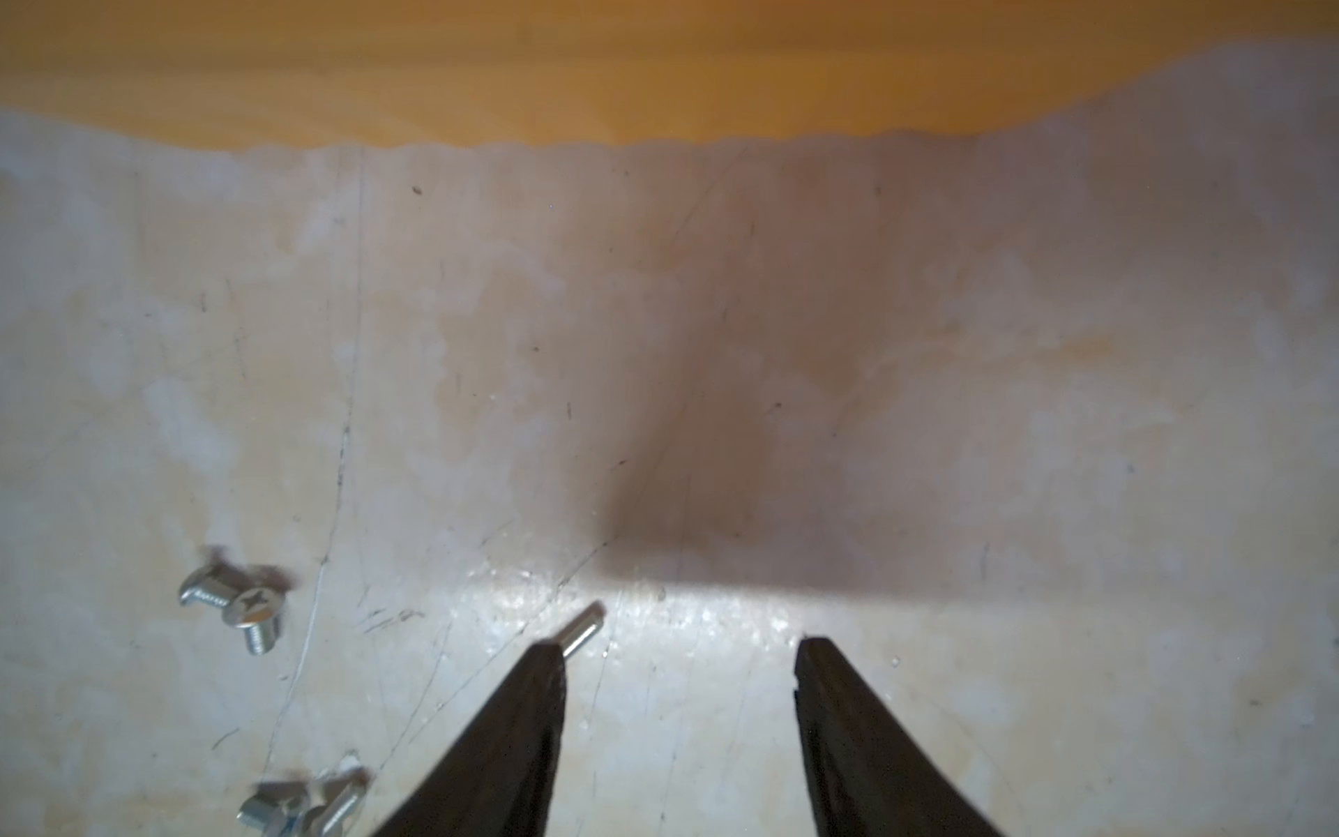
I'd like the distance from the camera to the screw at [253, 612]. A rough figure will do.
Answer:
I'd say 12 cm.
